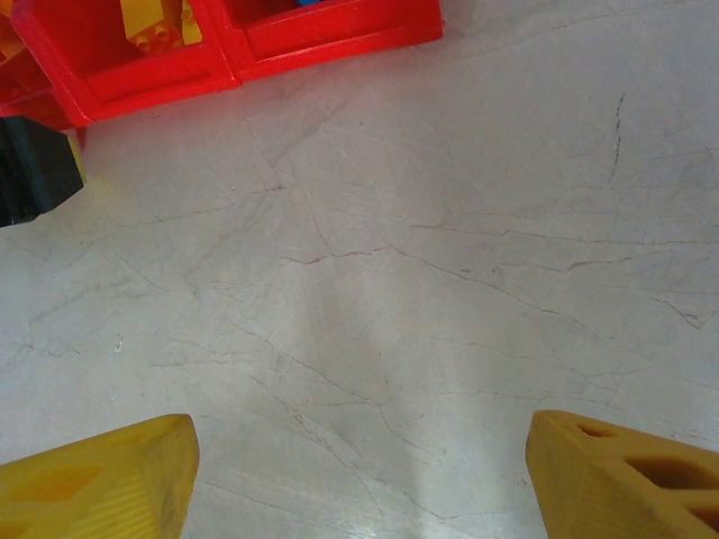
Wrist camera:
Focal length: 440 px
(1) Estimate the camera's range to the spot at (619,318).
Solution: 8.0 inches
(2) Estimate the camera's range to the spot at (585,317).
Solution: 8.2 inches
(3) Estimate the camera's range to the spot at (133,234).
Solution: 12.4 inches
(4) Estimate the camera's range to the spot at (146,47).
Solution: 11.6 inches
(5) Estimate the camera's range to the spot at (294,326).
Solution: 10.2 inches
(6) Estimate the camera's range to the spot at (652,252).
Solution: 8.0 inches
